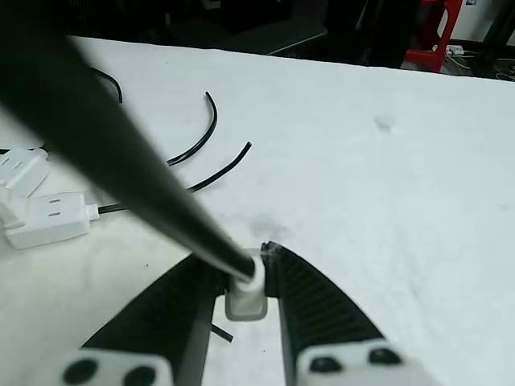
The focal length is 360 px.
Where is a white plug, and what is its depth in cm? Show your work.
Location: (56, 217)
Opposite edges: (48, 195), (50, 242)
Size in pixels = √((50 - 48)² + (242 - 195)²) = 47 px
Actual size ≈ 3.2 cm
Depth = focal length · actual size / size in pixels = 360 · 3.2 / 47 = 24.5 cm
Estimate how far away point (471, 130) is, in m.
0.369
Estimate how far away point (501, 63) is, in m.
1.627
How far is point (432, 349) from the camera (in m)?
0.218
